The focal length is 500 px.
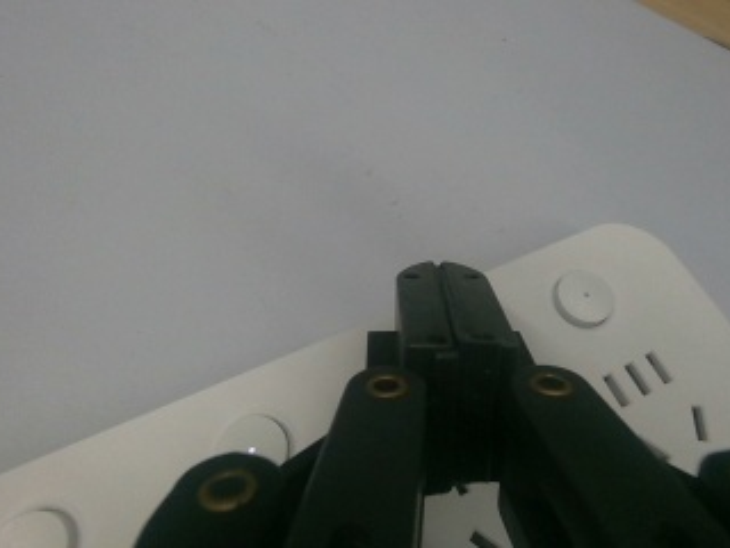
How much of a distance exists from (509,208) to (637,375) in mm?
73

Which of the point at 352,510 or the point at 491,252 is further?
the point at 491,252

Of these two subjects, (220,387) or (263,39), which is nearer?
(220,387)

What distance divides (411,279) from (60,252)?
11.9 centimetres

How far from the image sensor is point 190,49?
194 mm

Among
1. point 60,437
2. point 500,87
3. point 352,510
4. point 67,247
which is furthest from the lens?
point 500,87

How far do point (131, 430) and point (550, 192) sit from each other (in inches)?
5.72

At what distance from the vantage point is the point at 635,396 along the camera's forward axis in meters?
0.110

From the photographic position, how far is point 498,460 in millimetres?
75

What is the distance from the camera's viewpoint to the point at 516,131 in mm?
183

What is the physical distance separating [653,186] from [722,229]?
2.7cm

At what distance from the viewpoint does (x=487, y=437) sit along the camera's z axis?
0.076 meters

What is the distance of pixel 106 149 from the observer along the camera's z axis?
0.563 ft

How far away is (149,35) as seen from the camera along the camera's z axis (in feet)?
0.647

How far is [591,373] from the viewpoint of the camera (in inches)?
4.40

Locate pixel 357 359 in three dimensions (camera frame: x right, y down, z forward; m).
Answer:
(-0.002, 0.019, 0.110)

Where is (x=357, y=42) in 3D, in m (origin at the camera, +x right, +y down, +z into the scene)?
(-0.003, -0.094, 0.200)
